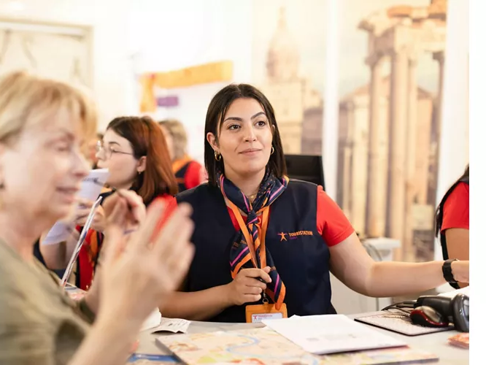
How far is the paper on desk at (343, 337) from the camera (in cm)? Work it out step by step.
Edge pixels: (262, 321), (406, 344)
Real size ≈ 28.3 cm
Apparent size = √((406 − 262)² + (344 − 321)²) = 146 px
Focal length ≈ 580 px
Distance from the camera = focal length × real size / apparent size = 580 × 28.3 / 146 = 112.4 cm
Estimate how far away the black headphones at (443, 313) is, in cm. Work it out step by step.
Edge pixels: (410, 313), (469, 314)
Real size ≈ 12.5 cm
Apparent size = √((469 − 410)² + (314 − 313)²) = 59 px
Distance from the camera = focal length × real size / apparent size = 580 × 12.5 / 59 = 122.9 cm
